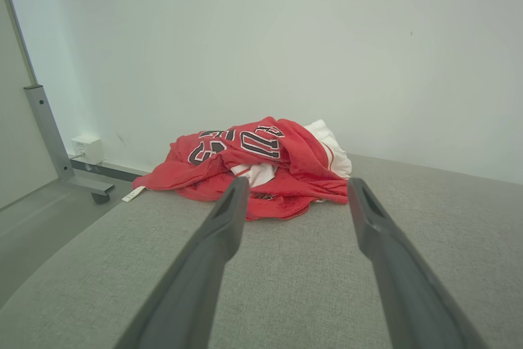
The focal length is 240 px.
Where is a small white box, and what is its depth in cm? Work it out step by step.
Location: (87, 147)
Endpoints: (84, 135), (94, 164)
Span in pixels = sqrt((94 - 84)^2 + (164 - 135)^2) = 31 px
Actual span: about 10.7 cm
Depth = focal length * actual span / span in pixels = 240 * 10.7 / 31 = 82.8 cm
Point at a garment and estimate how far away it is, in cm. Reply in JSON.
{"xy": [269, 162], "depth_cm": 31.8}
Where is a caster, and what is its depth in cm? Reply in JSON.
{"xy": [102, 199], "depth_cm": 74.4}
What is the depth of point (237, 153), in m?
0.305
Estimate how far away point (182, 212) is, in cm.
30.4
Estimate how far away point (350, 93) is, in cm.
61.8
